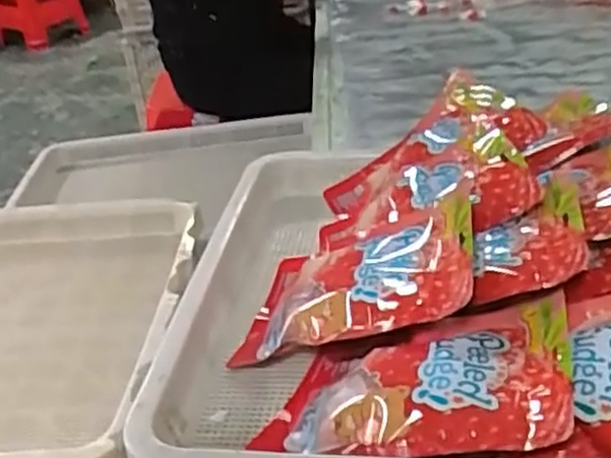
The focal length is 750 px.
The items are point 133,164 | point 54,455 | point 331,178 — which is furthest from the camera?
point 133,164

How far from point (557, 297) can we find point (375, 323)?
0.413 ft

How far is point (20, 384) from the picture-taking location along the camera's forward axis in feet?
2.673

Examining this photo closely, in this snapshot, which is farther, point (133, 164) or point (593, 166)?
point (133, 164)

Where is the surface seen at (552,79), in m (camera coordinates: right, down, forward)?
(0.378, -0.227, 1.184)

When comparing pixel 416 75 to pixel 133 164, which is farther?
pixel 133 164

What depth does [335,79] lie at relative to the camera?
1.232m

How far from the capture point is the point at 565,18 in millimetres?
1397

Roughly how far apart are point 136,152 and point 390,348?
1217 mm

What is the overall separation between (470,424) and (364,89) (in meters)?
0.839

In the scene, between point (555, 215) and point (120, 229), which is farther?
point (120, 229)

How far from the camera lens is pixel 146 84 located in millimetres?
2478

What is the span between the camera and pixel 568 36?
1.335 m

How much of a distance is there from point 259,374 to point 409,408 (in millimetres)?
166

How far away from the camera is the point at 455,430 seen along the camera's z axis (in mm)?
440

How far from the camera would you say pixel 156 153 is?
1651 millimetres

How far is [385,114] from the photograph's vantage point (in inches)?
44.15

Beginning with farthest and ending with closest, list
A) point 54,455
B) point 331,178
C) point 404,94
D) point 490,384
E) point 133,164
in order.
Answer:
point 133,164
point 404,94
point 331,178
point 54,455
point 490,384

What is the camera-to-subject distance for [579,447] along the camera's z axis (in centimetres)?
43.9

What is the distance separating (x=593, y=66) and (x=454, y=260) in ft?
2.498

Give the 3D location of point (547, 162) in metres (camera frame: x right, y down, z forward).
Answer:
(0.219, -0.059, 0.693)

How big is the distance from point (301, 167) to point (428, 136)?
14.7 centimetres

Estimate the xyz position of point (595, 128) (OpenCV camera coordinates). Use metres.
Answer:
(0.257, -0.088, 0.685)
